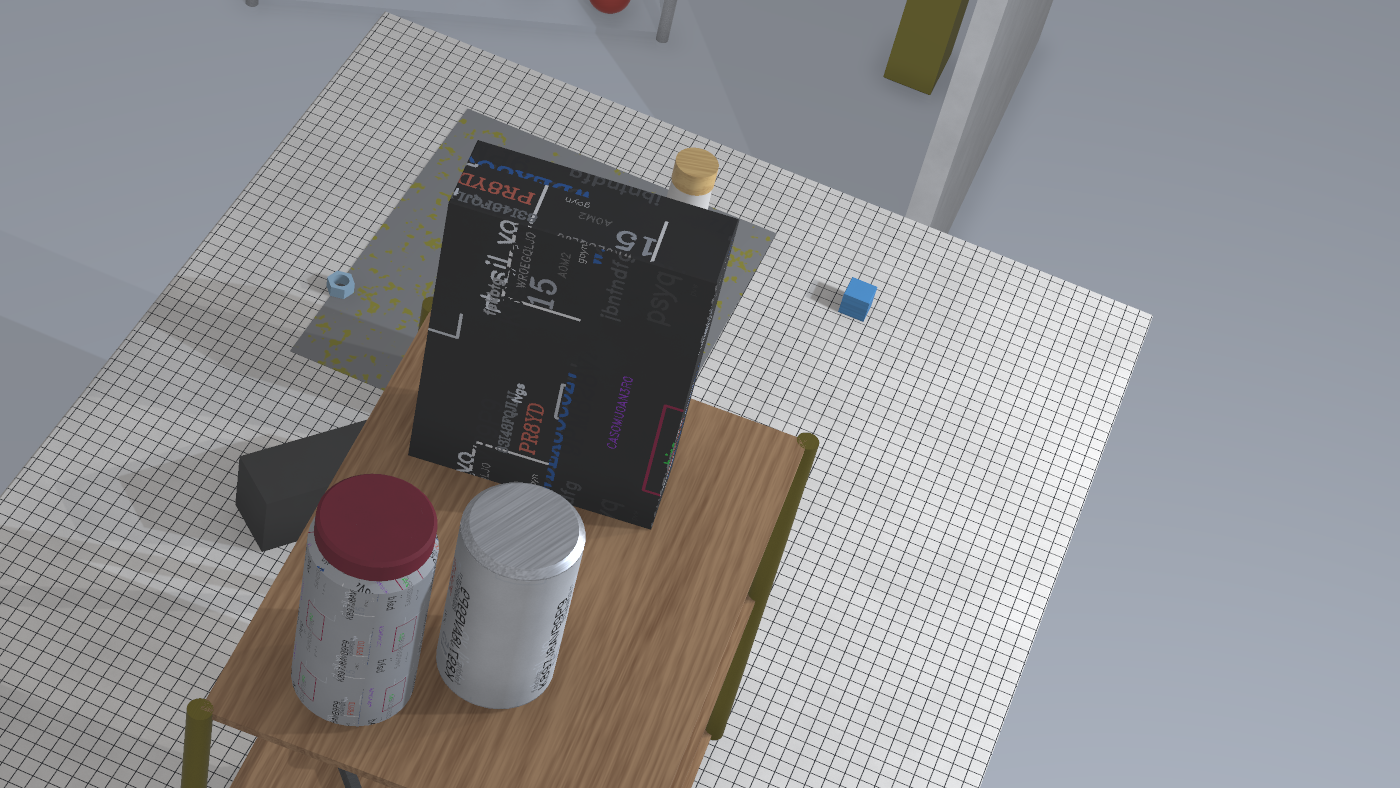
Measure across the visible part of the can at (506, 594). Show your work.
True size ~ 6.4 cm
Edge pixels: (449, 581), (568, 609)
Size in the image = sqrt((568 - 449)**2 + (609 - 581)**2) = 122 px
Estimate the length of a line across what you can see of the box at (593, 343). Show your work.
True size ~ 15.2 cm
Edge pixels: (434, 295), (696, 374)
Size in the image = sqrt((696 - 434)**2 + (374 - 295)**2) = 274 px
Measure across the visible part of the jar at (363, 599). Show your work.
True size ~ 6.5 cm
Edge pixels: (301, 589), (427, 610)
Size in the image = sqrt((427 - 301)**2 + (610 - 589)**2) = 128 px
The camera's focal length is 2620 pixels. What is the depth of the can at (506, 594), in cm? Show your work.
Distance from the camera = focal length * true size / size in the image = 2620 * 6.4 / 122 = 137.4 cm
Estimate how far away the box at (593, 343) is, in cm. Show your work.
Distance from the camera = focal length * true size / size in the image = 2620 * 15.2 / 274 = 145.3 cm
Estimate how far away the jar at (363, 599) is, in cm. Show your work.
Distance from the camera = focal length * true size / size in the image = 2620 * 6.5 / 128 = 133.0 cm
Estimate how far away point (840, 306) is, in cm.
214.8
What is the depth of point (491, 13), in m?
3.752
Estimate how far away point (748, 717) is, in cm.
185.7
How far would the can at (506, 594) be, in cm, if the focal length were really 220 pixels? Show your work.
Distance from the camera = focal length * true size / size in the image = 220 * 6.4 / 122 = 11.5 cm
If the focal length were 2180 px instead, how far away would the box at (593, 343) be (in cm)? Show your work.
Distance from the camera = focal length * true size / size in the image = 2180 * 15.2 / 274 = 120.9 cm
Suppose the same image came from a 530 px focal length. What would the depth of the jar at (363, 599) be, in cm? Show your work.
Distance from the camera = focal length * true size / size in the image = 530 * 6.5 / 128 = 26.9 cm
